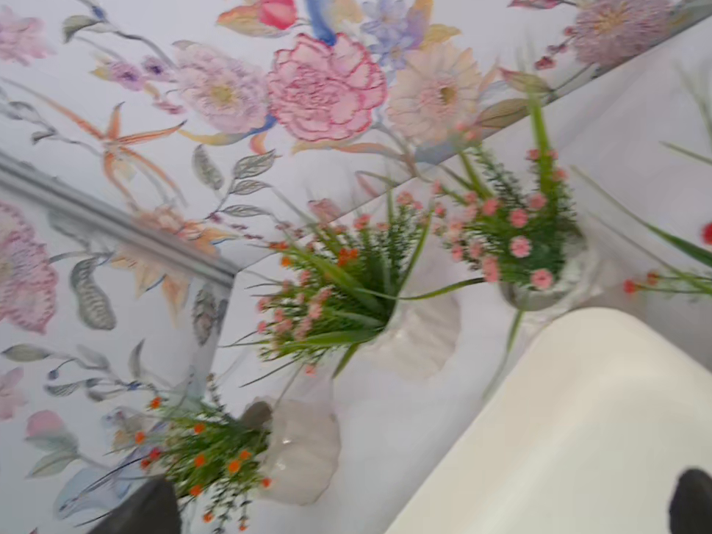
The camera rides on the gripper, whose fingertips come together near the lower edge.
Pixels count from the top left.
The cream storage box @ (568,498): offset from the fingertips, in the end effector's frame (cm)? 10.2 cm to the right; 22.0 cm down; 17.0 cm forward
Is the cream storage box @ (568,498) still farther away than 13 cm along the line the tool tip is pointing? yes
